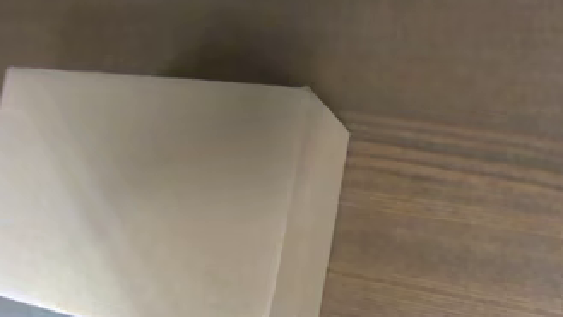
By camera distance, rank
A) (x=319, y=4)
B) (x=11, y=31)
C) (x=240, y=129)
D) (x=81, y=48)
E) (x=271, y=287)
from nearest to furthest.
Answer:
(x=271, y=287)
(x=240, y=129)
(x=319, y=4)
(x=81, y=48)
(x=11, y=31)

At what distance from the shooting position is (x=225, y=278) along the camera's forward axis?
10.60 inches

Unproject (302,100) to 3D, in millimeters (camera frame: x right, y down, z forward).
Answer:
(10, -28, 276)

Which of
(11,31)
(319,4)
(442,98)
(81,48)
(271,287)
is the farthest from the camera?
(11,31)

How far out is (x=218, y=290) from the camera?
0.883ft

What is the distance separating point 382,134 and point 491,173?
72 millimetres

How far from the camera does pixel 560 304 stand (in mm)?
309

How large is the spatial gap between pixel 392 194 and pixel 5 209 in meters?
0.234

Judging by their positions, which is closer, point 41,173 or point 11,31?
point 41,173

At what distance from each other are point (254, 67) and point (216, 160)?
0.138 metres

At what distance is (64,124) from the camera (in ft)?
1.052

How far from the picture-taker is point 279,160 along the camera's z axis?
273 millimetres

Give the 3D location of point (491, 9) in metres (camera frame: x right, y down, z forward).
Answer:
(0.133, -0.094, 0.357)

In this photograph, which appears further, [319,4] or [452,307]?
[319,4]

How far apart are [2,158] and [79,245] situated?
80 millimetres

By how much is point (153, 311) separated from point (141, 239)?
38 mm

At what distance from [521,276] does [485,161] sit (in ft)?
0.234

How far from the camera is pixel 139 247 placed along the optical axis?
0.944ft

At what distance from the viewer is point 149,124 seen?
0.987 ft

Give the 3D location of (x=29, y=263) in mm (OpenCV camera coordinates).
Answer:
(-142, 59, 310)

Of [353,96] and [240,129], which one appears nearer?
[240,129]

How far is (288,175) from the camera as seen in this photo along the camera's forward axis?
27.0cm

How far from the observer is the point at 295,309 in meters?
0.297
